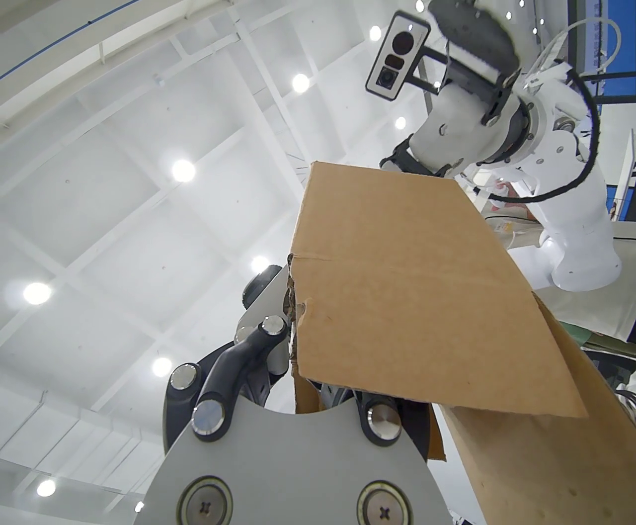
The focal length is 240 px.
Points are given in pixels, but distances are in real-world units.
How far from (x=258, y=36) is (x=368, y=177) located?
4255mm

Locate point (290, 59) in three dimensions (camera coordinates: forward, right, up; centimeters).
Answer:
(335.9, -17.4, 287.0)

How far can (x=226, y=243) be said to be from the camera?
12.903 feet

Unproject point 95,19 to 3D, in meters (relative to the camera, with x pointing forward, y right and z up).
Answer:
(2.187, -2.129, 2.453)

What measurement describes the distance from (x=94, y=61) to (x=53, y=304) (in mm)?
3339

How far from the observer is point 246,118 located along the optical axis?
3.388m

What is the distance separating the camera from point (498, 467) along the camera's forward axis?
0.068 metres

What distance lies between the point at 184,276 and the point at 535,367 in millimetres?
4397

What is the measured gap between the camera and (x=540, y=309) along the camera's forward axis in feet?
0.225

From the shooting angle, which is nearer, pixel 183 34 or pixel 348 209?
pixel 348 209

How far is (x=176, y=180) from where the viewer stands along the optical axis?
3.379 metres

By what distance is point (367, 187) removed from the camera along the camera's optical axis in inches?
4.60

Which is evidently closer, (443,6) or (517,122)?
(443,6)

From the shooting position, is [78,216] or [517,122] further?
[78,216]

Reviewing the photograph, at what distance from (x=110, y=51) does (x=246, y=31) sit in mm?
1670

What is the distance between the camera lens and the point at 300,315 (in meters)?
0.070

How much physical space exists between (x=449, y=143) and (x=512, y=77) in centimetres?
5.5

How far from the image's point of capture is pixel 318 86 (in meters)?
3.643

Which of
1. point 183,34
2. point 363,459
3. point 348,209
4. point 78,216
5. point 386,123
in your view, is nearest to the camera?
point 363,459

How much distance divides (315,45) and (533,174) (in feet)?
14.563

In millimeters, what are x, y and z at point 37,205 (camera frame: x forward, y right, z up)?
(2952, -3464, 663)

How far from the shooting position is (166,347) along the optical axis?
4.227 metres

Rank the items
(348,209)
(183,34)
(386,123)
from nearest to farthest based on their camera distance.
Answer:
1. (348,209)
2. (183,34)
3. (386,123)
